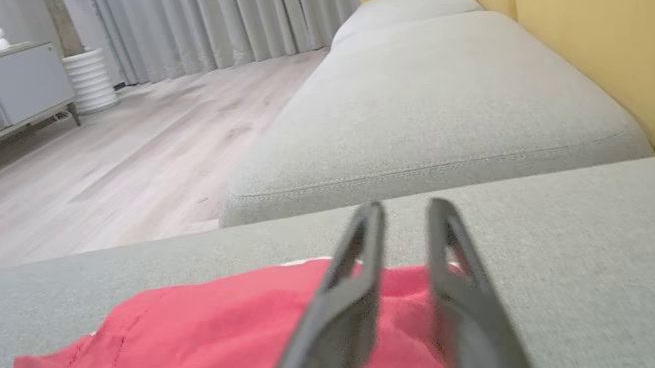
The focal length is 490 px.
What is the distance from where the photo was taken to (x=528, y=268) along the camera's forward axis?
0.285 m

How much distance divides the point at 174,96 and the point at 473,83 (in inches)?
109.33

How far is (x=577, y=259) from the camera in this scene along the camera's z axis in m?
0.281

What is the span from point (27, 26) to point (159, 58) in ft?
2.920

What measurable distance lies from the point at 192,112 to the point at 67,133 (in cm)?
79.0

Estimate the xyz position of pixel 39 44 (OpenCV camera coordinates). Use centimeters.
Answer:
(-150.4, -73.7, 280.3)

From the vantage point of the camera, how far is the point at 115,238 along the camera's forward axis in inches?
57.85

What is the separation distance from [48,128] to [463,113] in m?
3.142

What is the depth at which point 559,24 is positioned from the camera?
0.952 metres

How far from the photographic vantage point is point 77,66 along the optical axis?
318.6cm

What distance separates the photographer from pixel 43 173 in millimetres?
2275

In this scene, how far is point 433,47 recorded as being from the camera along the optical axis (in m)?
1.003

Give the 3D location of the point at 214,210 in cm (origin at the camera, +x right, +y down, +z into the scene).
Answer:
(-31.8, 7.6, 147.8)

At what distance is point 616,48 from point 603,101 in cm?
12.3

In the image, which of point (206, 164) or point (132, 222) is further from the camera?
point (206, 164)

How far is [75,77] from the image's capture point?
3.202 m

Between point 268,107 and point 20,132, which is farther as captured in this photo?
point 20,132

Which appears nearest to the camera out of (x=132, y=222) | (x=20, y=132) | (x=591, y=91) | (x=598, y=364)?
(x=598, y=364)

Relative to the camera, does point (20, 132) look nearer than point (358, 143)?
No

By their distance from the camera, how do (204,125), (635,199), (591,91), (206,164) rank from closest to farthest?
(635,199) < (591,91) < (206,164) < (204,125)

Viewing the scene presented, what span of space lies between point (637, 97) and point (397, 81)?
36.6 cm

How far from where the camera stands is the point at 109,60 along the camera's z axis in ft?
13.062

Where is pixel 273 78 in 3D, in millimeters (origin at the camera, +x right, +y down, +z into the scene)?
(-318, -639, 3056)
